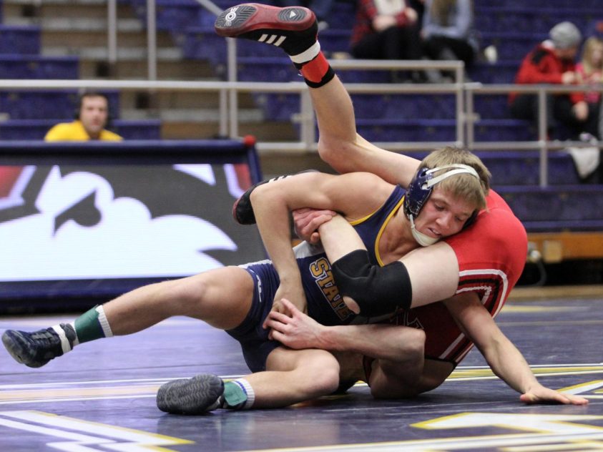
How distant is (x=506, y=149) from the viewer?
51.8ft

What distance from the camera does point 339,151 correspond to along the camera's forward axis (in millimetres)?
6463

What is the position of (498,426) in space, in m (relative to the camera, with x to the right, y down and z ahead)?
(0.47, 0.47, 4.92)

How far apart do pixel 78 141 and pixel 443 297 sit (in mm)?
6743

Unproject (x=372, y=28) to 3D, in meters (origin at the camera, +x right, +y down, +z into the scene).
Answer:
(0.56, -1.57, 16.54)

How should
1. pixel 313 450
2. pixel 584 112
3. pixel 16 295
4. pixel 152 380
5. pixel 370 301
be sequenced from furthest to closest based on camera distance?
pixel 584 112 > pixel 16 295 > pixel 152 380 > pixel 370 301 > pixel 313 450

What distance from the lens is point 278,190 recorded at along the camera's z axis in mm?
6232

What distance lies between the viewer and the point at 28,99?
15377 millimetres

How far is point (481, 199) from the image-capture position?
5.73 m

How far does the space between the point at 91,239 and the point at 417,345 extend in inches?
250

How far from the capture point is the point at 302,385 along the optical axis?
5.71 metres

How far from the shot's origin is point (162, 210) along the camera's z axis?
40.2 feet

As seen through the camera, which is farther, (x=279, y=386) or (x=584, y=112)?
(x=584, y=112)

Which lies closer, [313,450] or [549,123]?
[313,450]

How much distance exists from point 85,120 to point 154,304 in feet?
23.7

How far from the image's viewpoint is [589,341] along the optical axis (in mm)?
8700

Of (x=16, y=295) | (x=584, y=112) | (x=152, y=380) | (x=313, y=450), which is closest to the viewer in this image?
(x=313, y=450)

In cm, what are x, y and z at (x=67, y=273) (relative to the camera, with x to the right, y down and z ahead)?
(-134, 27, 1189)

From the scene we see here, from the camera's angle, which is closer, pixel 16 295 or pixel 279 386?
pixel 279 386

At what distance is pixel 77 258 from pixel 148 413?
6.44 m

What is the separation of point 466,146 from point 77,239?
3.91m

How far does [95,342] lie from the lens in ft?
31.3

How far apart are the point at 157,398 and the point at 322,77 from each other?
1.27 m
